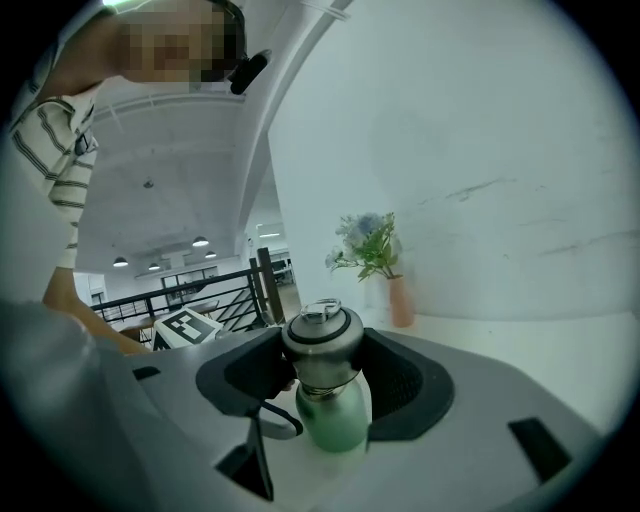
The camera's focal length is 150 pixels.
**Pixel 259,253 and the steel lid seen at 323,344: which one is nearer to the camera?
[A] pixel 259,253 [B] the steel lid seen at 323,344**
B

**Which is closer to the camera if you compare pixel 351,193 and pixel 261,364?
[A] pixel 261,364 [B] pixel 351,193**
A

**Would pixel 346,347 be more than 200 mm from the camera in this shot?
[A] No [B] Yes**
A

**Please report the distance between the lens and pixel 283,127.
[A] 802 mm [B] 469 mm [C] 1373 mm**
A

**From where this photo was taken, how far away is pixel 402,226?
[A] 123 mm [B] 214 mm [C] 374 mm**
C

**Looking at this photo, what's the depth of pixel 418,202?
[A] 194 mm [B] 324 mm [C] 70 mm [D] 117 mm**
B

